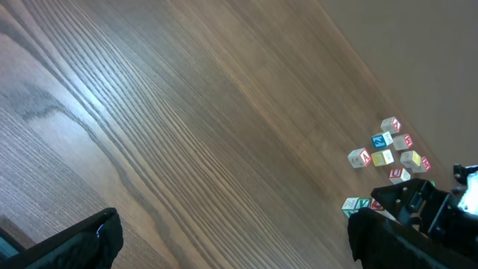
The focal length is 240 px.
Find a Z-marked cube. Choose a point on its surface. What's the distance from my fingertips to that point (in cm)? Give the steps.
Where the fingertips would meet: pixel (237, 220), depth ≈ 9.5 cm
Z-marked cube: pixel (359, 156), depth ≈ 49.9 cm
Forward = object depth - fingertip depth = 49.9 - 9.5 = 40.4 cm
Right of the fingertips ≈ 24.8 cm
Down from the fingertips ≈ 1.1 cm
Straight-line distance = √(forward² + right² + down²) = √(40.4² + 24.8² + 1.1²) = 47.4 cm
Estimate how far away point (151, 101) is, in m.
0.358
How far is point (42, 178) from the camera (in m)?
0.277
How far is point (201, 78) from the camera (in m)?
0.406
